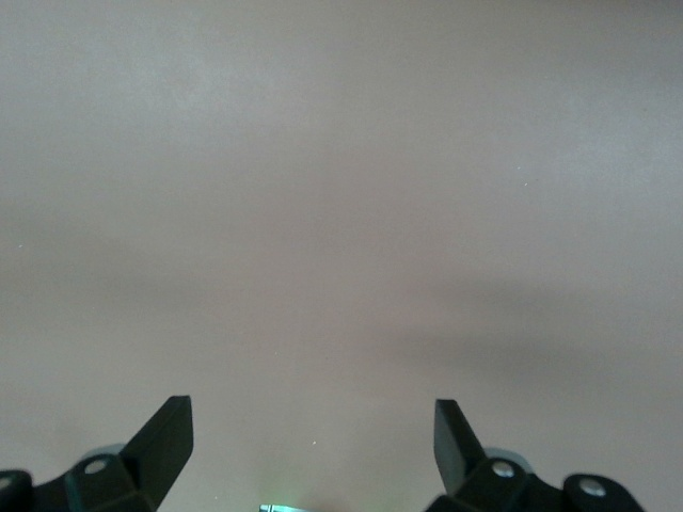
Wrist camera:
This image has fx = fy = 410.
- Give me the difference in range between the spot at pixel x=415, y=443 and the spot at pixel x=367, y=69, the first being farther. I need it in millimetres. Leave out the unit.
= 115
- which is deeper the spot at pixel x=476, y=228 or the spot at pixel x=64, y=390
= spot at pixel x=64, y=390
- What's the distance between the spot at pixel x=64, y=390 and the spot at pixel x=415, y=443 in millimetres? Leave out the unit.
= 542
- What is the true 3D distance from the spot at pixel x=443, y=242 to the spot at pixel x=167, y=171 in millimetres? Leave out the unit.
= 379
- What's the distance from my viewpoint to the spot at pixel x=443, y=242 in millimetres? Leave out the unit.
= 551
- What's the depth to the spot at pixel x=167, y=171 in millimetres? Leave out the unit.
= 545
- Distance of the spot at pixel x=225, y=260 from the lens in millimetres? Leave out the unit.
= 569
